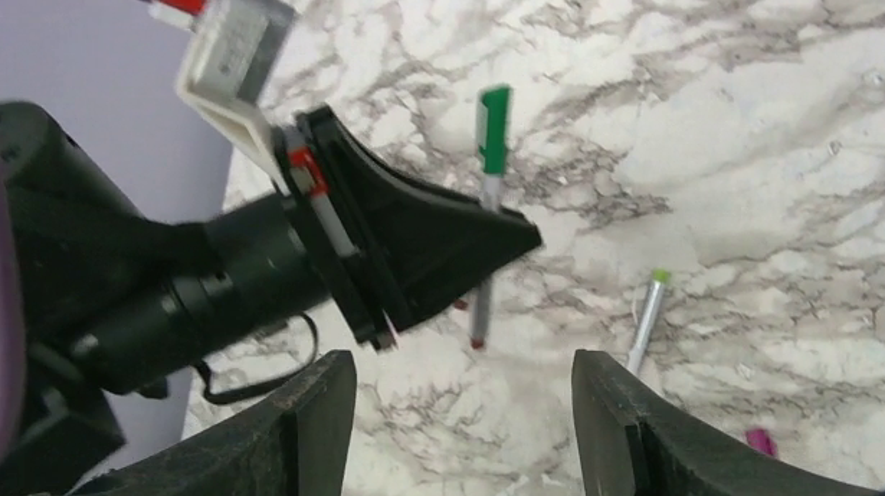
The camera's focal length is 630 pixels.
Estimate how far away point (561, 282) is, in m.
0.47
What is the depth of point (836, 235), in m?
0.36
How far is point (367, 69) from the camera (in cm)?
62.6
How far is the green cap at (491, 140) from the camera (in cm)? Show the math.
Physical size ≈ 4.1 cm
Edges: (489, 174), (495, 87)
Size in pixels = sqrt((495 - 489)^2 + (174 - 87)^2) = 87 px
Distance = focal length * physical size / size in pixels = 630 * 4.1 / 87 = 29.7 cm
